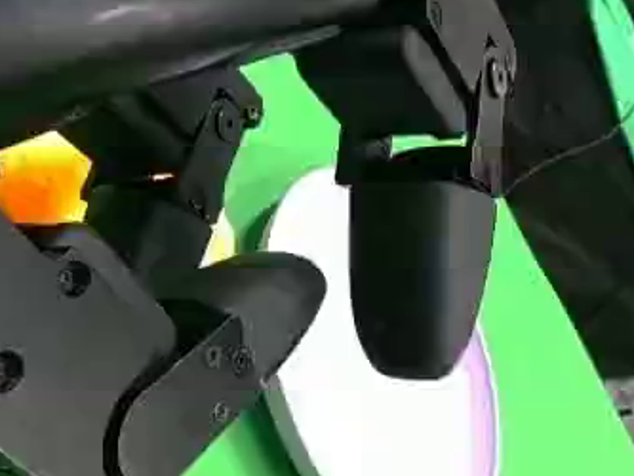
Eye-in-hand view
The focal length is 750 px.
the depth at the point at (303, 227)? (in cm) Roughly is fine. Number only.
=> 37
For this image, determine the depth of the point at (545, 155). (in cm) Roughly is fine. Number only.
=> 104
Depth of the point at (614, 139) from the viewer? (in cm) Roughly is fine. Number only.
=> 99
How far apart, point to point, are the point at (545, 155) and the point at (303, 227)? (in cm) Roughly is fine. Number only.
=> 76
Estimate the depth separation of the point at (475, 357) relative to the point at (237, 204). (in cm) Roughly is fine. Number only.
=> 9
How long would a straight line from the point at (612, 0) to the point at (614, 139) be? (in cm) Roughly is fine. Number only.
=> 22
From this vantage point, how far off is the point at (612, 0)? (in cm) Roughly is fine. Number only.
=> 105
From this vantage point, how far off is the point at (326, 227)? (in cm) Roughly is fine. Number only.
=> 39
